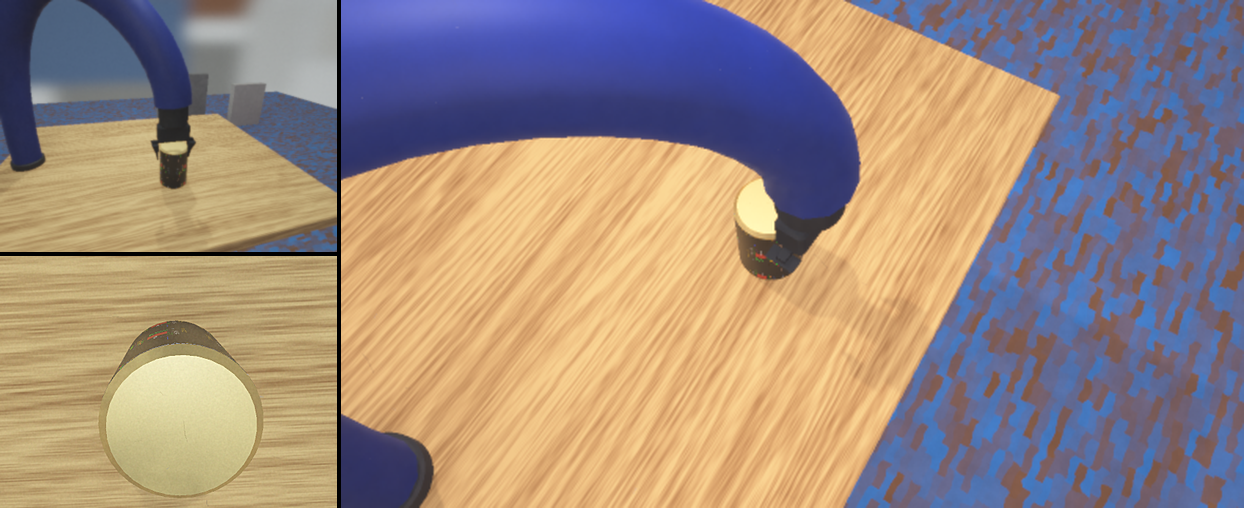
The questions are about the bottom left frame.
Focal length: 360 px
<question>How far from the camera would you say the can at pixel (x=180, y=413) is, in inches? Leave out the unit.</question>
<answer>6.2</answer>
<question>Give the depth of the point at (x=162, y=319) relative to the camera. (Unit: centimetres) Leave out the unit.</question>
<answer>25.5</answer>
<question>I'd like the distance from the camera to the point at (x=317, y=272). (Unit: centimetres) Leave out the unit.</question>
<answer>24.7</answer>
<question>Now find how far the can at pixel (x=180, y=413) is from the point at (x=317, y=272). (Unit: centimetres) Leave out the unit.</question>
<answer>15.9</answer>
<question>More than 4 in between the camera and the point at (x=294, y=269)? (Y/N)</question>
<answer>Y</answer>
